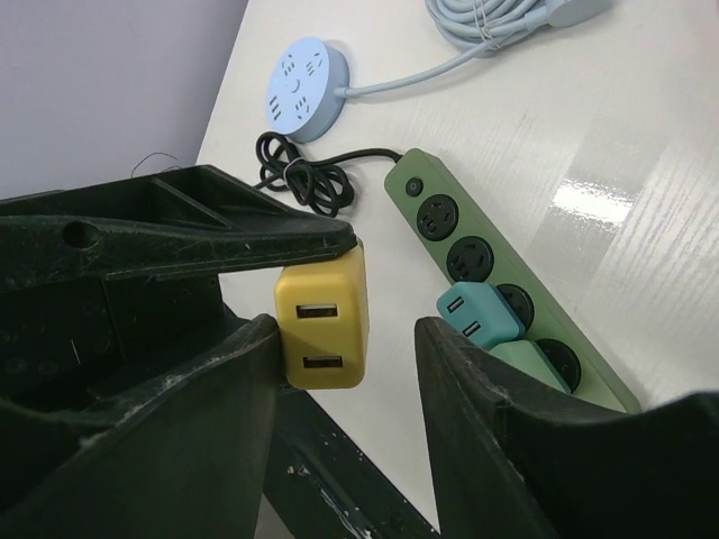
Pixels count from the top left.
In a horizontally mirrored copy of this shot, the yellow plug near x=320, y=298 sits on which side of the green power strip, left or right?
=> Right
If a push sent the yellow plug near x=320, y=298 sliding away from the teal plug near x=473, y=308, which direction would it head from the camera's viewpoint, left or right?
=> Left
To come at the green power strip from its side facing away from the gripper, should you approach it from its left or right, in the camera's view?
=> Right
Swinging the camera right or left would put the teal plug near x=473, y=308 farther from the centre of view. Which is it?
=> Left
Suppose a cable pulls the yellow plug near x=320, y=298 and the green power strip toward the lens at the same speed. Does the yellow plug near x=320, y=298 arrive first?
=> Yes
